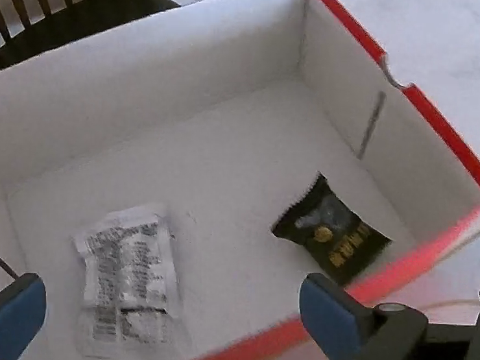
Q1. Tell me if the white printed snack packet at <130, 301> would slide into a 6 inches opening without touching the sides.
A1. Yep.

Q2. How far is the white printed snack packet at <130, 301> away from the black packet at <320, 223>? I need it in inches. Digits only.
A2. 5.2

